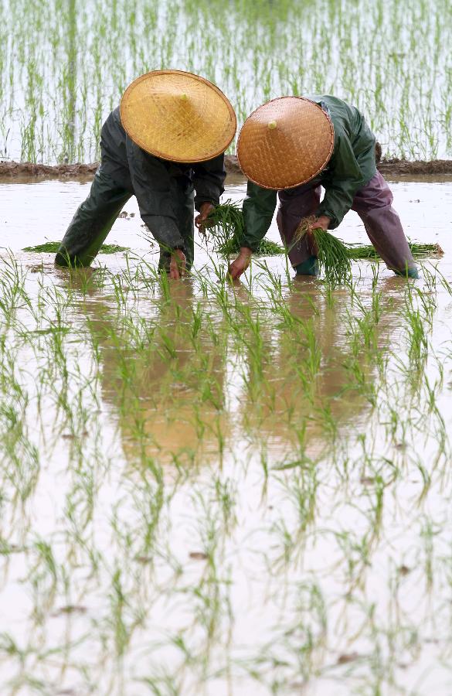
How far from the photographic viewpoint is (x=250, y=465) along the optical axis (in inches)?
226

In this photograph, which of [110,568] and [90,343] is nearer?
[110,568]

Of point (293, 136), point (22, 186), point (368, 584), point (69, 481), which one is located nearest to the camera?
point (368, 584)

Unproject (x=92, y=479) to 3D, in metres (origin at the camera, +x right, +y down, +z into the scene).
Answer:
(-0.34, 0.34, 5.41)

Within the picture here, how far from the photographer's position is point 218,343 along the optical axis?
802 cm

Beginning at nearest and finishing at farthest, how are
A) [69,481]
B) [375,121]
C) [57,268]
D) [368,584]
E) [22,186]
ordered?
[368,584], [69,481], [57,268], [22,186], [375,121]

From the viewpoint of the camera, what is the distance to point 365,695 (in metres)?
3.71

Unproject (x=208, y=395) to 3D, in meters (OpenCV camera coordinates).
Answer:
(-0.06, 0.15, 6.59)

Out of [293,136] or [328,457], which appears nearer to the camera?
[328,457]

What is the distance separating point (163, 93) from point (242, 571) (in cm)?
524

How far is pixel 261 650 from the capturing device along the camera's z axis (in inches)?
157

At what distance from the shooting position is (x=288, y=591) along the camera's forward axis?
4457mm

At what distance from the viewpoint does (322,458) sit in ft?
19.0

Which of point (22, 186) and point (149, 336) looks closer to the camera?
point (149, 336)

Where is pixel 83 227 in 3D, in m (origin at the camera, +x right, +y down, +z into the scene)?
(-0.74, -0.62, 10.98)

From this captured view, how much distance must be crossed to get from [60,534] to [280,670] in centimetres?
114

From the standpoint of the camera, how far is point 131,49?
21281 millimetres

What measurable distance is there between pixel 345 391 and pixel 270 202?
2.93 m

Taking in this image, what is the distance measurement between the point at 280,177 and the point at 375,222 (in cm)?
143

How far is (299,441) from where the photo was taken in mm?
5980

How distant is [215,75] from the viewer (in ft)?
71.5

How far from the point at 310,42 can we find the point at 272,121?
17.4 meters

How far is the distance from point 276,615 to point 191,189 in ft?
21.4
